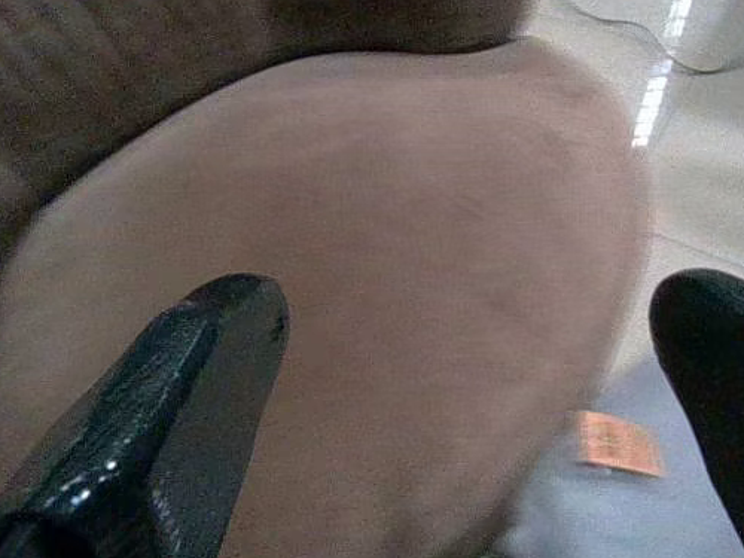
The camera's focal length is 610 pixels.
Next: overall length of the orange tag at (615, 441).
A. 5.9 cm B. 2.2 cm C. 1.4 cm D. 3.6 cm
A. 5.9 cm
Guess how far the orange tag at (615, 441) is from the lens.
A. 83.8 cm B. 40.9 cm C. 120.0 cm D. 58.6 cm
B. 40.9 cm
